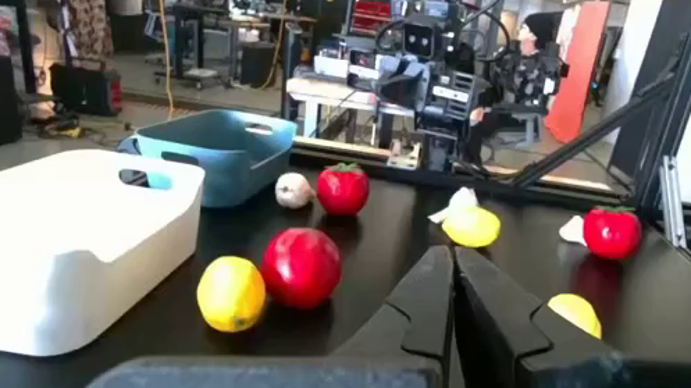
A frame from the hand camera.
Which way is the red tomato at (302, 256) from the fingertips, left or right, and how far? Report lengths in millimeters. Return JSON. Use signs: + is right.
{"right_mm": -104}
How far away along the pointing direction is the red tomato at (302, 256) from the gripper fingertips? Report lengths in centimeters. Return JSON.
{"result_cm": 23.5}
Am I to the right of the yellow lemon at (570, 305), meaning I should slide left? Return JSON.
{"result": false}
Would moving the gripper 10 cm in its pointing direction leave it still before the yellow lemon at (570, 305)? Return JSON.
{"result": true}
